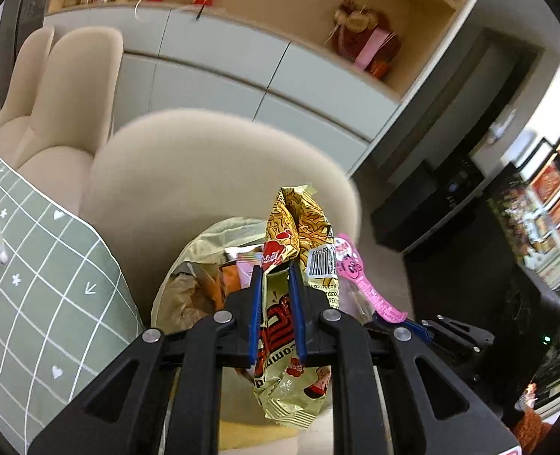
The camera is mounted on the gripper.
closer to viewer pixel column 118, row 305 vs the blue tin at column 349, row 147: not visible
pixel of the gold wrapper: column 295, row 241
